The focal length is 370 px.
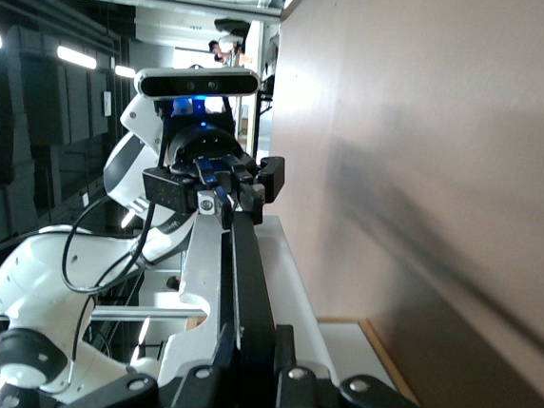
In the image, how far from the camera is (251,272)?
17.2 cm

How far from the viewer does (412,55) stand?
358 mm

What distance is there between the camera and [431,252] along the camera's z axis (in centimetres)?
30.8

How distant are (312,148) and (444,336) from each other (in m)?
0.509

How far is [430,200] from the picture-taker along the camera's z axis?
314 millimetres

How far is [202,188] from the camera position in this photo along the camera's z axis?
284mm

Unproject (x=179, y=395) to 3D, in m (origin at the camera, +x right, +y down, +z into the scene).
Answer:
(-0.027, 0.056, 0.107)

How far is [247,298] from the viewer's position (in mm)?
154

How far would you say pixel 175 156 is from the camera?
325mm

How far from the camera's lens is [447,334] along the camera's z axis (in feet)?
0.911

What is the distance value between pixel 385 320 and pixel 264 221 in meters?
0.185

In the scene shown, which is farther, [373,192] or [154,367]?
[154,367]

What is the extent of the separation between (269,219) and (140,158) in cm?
22.2

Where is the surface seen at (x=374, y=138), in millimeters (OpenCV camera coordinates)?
(123, -79, 441)

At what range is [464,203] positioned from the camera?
0.879 feet

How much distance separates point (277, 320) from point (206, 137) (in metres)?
0.192

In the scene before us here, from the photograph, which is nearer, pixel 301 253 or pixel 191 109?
pixel 191 109

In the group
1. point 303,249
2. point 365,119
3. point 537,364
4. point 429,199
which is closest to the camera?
point 537,364

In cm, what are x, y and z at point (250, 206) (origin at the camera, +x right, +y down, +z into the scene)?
(-1.4, 0.2, 24.9)

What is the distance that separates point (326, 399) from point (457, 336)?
0.201 meters

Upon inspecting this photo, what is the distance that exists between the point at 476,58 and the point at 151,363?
0.879m

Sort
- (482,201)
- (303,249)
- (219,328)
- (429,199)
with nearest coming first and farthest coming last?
1. (219,328)
2. (482,201)
3. (429,199)
4. (303,249)

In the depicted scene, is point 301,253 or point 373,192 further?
point 301,253
